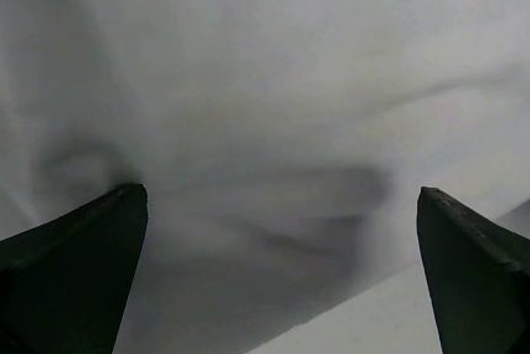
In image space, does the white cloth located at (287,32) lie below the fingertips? no
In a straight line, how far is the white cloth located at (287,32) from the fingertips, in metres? 0.058
